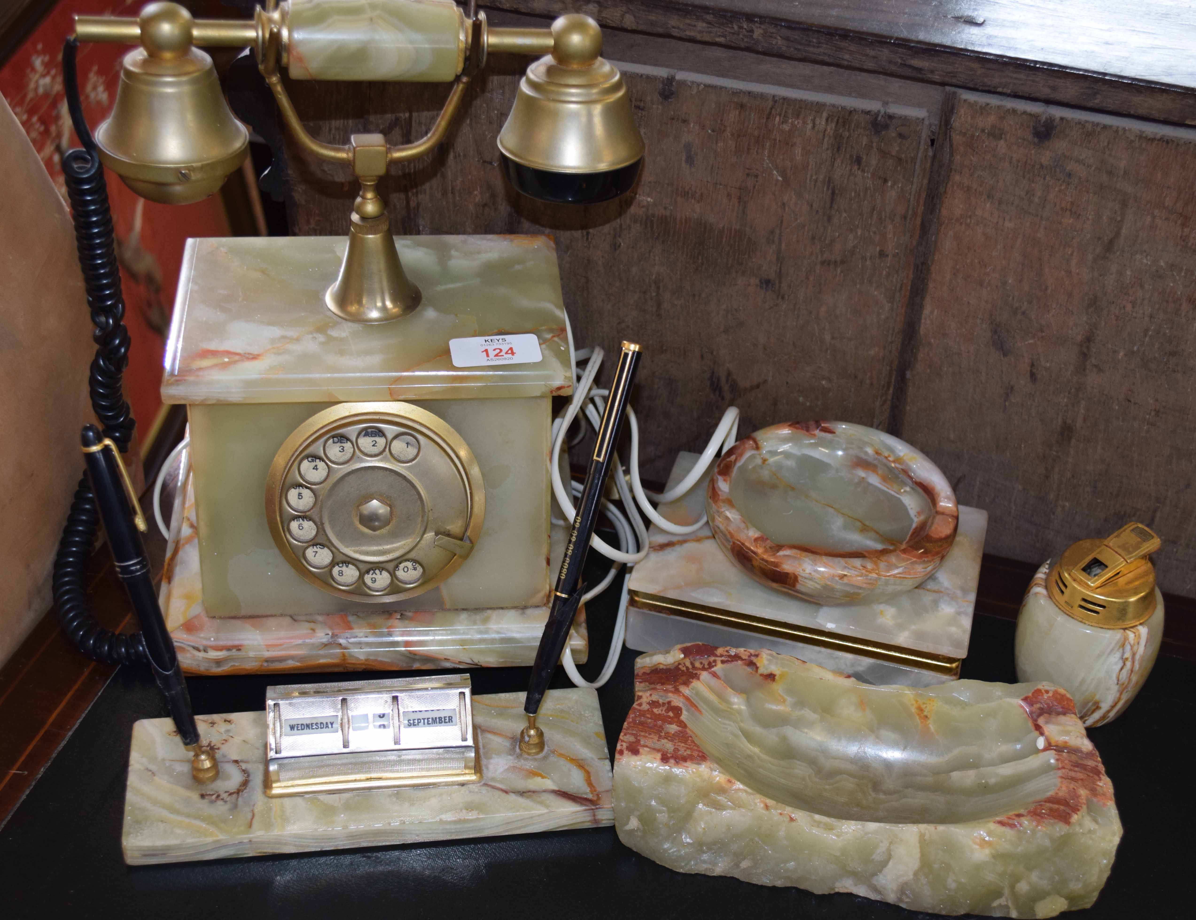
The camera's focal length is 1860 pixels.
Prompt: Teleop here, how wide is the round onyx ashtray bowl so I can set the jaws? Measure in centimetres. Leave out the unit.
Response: 10

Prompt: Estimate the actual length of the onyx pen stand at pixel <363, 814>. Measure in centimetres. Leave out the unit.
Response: 17

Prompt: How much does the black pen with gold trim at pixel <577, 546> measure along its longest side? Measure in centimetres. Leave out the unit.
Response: 14

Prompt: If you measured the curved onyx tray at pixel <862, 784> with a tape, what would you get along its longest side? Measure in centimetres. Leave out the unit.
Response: 17

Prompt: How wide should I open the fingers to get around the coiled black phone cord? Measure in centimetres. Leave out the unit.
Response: 1

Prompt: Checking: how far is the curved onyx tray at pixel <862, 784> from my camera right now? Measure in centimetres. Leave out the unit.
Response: 66

